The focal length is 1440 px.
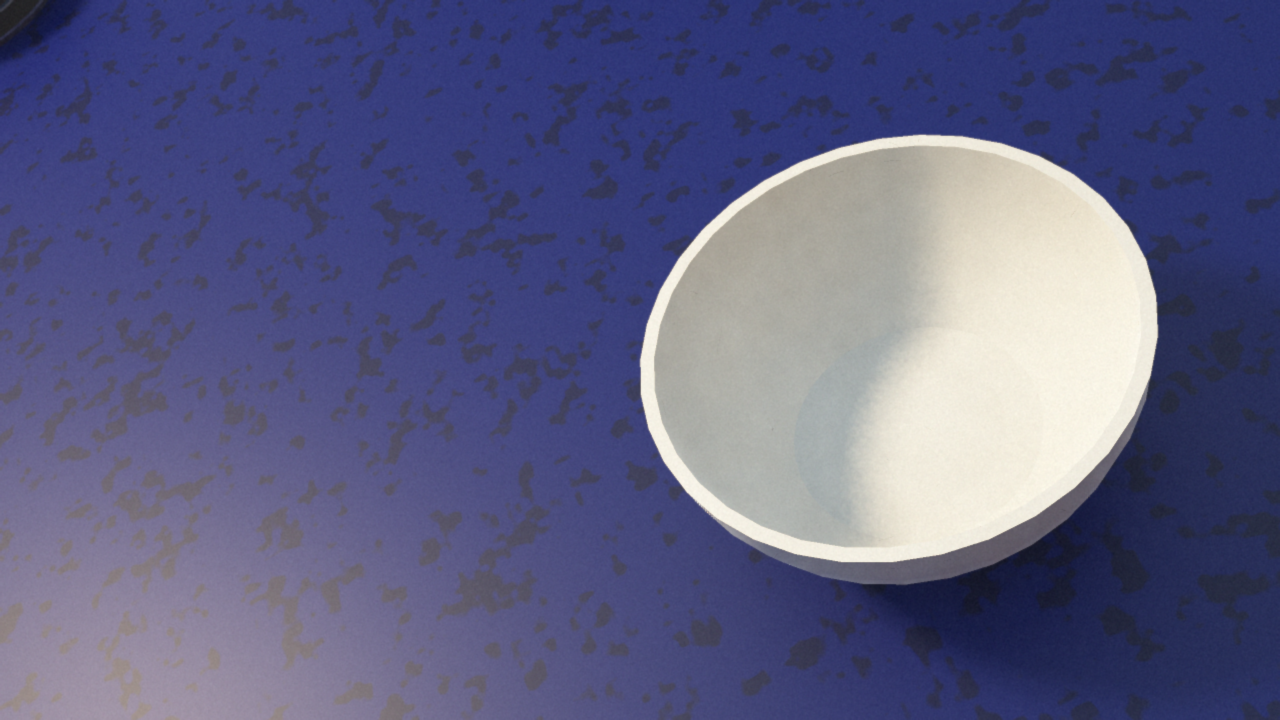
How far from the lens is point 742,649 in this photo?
311mm

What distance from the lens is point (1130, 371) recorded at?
284 mm

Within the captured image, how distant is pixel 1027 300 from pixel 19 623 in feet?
0.888

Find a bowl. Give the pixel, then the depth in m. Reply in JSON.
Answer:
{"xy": [901, 357], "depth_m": 0.335}

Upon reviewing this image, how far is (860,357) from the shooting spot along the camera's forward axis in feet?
1.111

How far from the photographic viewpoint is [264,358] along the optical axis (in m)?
0.407

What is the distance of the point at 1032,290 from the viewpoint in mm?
320

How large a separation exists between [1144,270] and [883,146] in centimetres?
6.6

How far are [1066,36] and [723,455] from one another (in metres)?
0.156

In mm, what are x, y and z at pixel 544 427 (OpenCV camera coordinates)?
(-24, 17, 362)

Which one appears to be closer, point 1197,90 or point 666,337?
point 666,337

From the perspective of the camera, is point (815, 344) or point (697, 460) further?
point (815, 344)

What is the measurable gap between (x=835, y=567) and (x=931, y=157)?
0.329ft

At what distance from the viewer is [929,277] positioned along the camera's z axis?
33.5 centimetres

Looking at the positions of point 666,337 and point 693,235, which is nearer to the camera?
point 666,337

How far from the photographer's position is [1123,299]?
0.292 m

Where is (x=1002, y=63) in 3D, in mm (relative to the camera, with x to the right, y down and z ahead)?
(96, -79, 382)

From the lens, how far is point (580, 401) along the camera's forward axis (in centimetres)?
36.3
